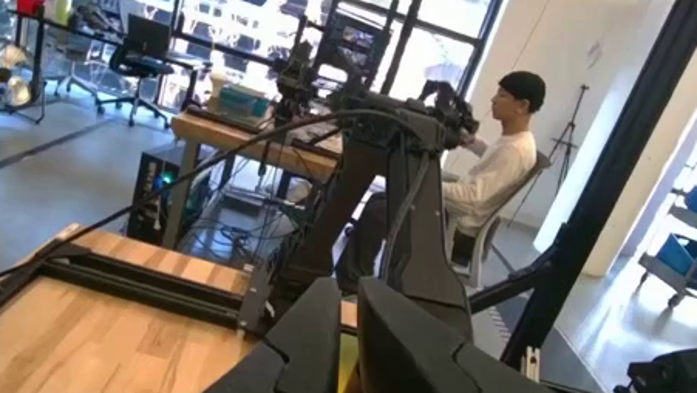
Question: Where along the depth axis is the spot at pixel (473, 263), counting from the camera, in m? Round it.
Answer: Around 2.29 m

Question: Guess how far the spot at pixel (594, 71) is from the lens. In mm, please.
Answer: Around 4624 mm

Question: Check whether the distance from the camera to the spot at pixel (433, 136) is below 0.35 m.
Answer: No

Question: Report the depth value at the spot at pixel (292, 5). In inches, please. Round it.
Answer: Around 169 in

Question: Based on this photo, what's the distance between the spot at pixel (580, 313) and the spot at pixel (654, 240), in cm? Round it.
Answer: Around 154 cm

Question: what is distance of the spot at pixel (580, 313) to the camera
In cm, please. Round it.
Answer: Around 372 cm

